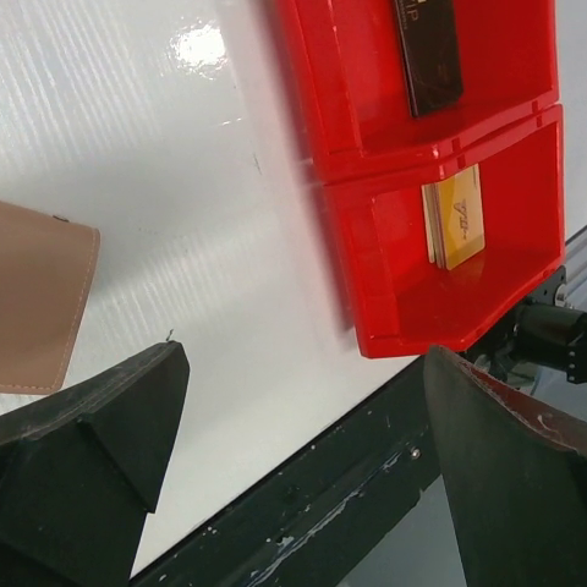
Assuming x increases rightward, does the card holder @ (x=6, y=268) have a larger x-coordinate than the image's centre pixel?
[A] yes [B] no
[B]
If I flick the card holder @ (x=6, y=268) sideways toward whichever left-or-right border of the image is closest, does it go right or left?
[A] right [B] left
[B]
